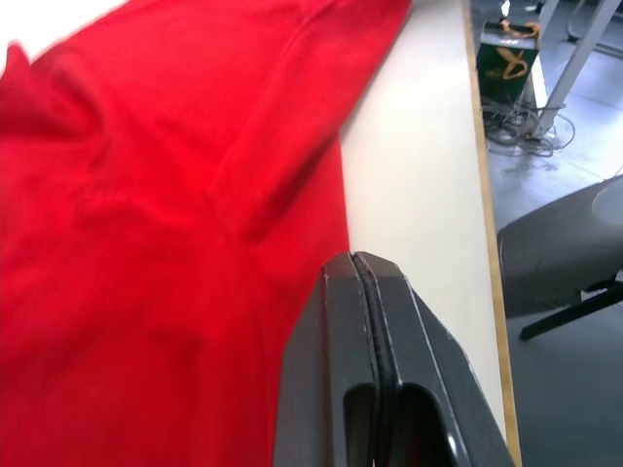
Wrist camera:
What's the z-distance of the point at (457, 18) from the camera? 30.1 centimeters.
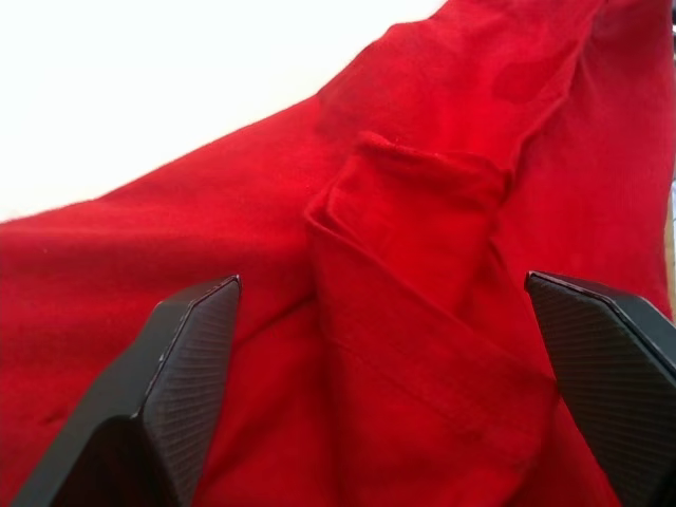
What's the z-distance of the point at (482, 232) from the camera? 11.7 centimeters.
